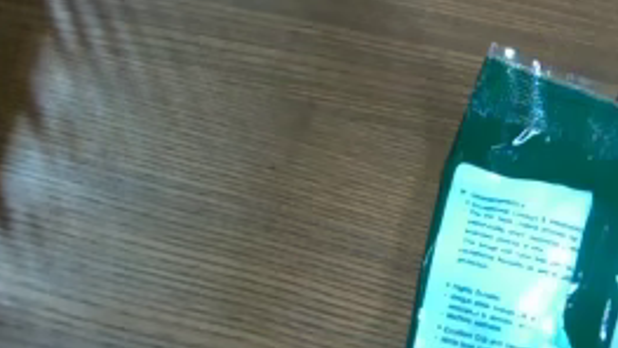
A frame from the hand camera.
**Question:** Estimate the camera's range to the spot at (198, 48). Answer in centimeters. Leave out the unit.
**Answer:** 30.0

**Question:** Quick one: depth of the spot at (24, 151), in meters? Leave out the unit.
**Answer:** 0.293

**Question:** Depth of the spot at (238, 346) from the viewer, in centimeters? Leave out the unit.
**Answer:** 27.8

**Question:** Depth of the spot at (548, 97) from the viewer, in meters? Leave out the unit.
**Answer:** 0.282

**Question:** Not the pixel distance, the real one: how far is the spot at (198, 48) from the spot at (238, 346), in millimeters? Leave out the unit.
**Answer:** 113

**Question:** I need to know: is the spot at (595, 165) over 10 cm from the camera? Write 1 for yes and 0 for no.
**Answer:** 1

